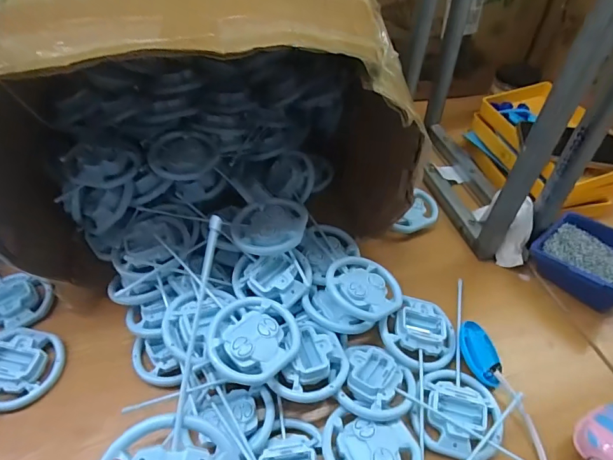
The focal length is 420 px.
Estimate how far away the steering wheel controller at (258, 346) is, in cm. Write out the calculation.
Opposite edges: (205, 341), (300, 341)
Actual size ≈ 10.9 cm
Apparent size = 300 − 205 = 95 px
Distance = focal length × actual size ÷ apparent size = 420 × 10.9 ÷ 95 = 48.2 cm
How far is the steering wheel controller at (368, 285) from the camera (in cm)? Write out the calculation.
Opposite edges: (325, 288), (401, 288)
Actual size ≈ 9.8 cm
Apparent size = 401 − 325 = 76 px
Distance = focal length × actual size ÷ apparent size = 420 × 9.8 ÷ 76 = 54.2 cm
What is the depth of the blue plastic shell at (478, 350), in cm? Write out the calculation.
Opposite edges: (463, 322), (496, 388)
Actual size ≈ 9.1 cm
Apparent size = √((496 − 463)² + (388 − 322)²) = 74 px
Distance = focal length × actual size ÷ apparent size = 420 × 9.1 ÷ 74 = 51.6 cm
